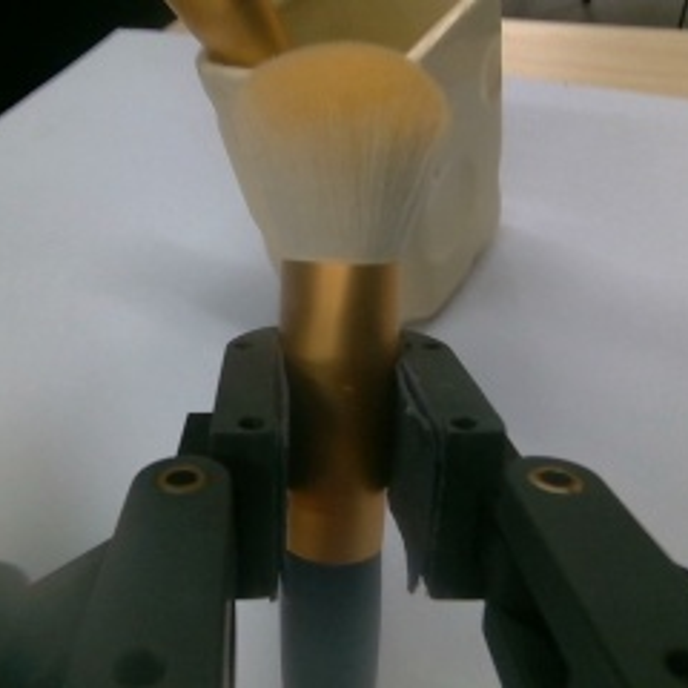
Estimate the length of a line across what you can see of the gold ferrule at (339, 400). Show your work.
Physical size ≈ 4.2 cm
Edges: (339, 265), (339, 563)
Size in the image = 563 - 265 = 298 px
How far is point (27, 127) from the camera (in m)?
0.47
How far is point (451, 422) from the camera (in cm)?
6.9
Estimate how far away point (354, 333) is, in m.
0.08
